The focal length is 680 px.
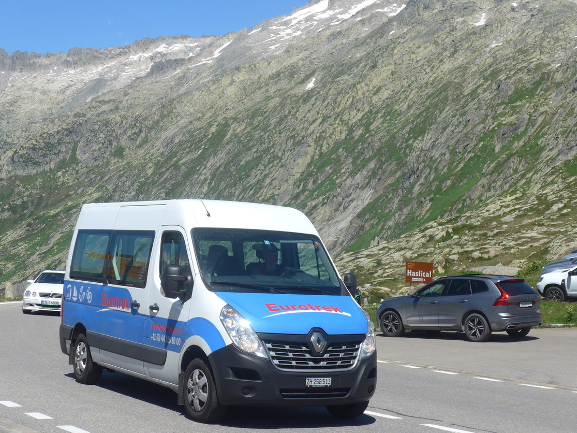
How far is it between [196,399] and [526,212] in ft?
134

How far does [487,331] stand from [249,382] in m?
12.0

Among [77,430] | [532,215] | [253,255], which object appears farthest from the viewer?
[532,215]

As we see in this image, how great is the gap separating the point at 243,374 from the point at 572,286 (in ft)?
63.7

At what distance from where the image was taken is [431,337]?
19849 mm

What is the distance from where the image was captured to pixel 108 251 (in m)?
11.0

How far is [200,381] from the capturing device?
321 inches

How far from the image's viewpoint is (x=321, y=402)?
7.92 meters

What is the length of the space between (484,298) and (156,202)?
11163 mm

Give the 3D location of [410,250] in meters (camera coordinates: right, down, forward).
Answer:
(8.33, 2.35, 46.05)

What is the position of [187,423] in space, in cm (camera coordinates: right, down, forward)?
(-122, 249, 814)

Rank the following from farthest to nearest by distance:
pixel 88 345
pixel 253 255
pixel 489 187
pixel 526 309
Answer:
pixel 489 187, pixel 526 309, pixel 88 345, pixel 253 255

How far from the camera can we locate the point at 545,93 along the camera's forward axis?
3029 inches

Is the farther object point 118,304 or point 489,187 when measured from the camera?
point 489,187

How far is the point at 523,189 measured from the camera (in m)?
57.4

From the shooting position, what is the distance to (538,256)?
115ft

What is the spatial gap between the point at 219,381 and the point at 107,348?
330 centimetres

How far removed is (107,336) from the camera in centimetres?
1047

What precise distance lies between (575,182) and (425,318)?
33.7 meters

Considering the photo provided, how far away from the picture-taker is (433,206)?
71738 millimetres

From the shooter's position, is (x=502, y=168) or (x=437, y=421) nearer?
(x=437, y=421)

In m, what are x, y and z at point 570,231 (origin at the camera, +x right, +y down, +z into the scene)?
(15.72, 0.82, 37.58)

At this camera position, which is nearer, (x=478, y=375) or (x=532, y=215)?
(x=478, y=375)
